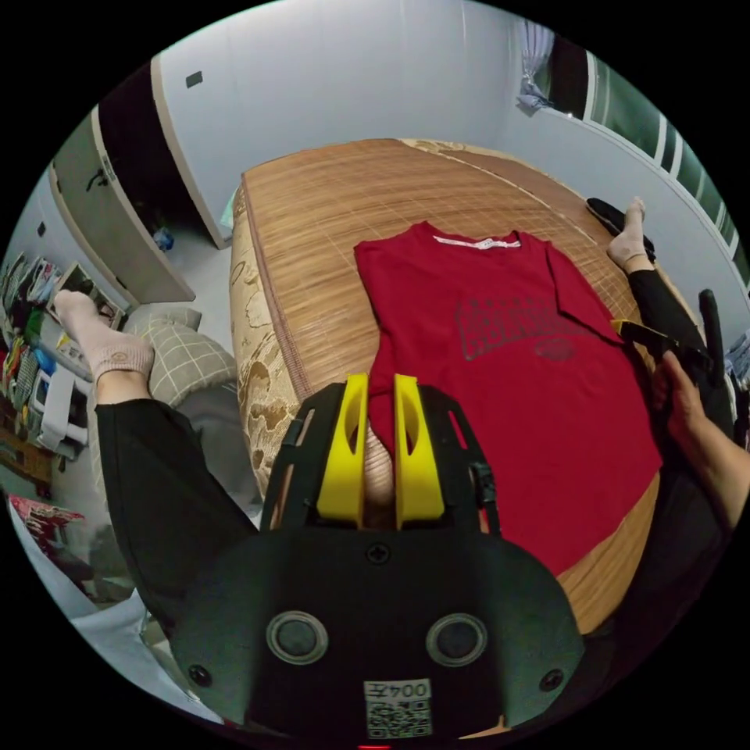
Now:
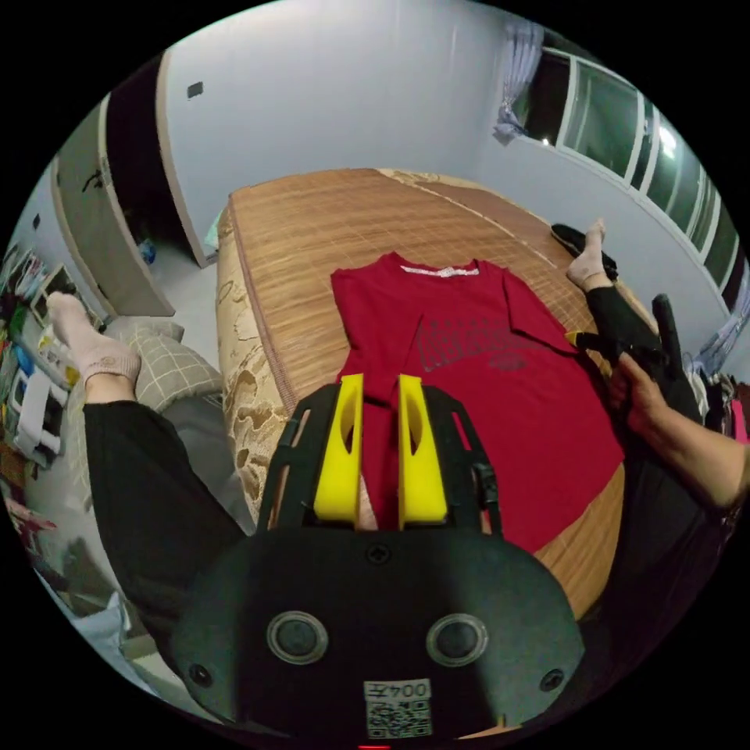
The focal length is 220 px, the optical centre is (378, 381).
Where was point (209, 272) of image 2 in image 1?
[227, 253]
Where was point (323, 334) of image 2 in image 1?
[345, 317]
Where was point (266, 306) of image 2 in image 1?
[280, 287]
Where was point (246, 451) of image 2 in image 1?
[261, 453]
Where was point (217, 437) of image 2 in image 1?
[238, 427]
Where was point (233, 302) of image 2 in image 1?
[245, 284]
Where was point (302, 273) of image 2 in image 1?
[320, 247]
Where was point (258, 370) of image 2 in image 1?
[271, 362]
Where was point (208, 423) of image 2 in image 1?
[229, 412]
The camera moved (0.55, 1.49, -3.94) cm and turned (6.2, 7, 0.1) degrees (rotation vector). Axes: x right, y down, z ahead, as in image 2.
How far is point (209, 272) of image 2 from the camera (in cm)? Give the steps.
In image 1: (227, 253)
Lens distortion: too large to triangulate
Estimated depth: about 131.1 cm
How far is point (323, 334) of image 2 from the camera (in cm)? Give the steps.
In image 1: (345, 317)
Lens distortion: small
With the camera's turn undone = (345, 317) rotated by (-6.2, -7, -0.1) degrees = (318, 341)
Disparity in y = 341 - 334 = 7 px, too small to triangulate
Estimated depth: about 27.8 cm
